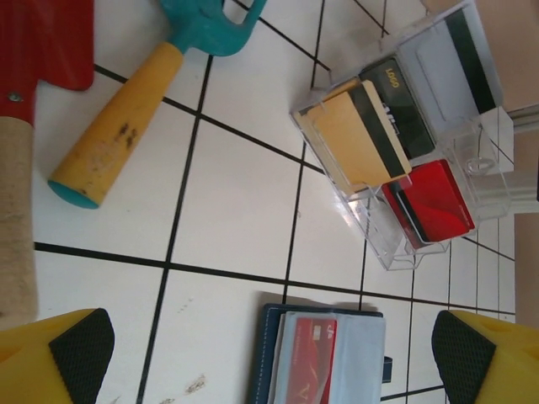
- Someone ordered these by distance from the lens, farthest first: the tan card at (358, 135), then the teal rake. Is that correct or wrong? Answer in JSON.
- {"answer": "correct"}
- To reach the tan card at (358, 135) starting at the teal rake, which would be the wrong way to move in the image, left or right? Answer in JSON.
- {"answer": "left"}
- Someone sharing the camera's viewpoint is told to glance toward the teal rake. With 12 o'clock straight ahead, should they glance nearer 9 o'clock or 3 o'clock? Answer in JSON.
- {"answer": "9 o'clock"}
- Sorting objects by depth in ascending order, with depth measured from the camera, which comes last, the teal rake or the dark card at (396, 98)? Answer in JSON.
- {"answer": "the dark card"}
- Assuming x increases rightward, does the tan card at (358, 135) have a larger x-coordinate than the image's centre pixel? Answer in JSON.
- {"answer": "yes"}
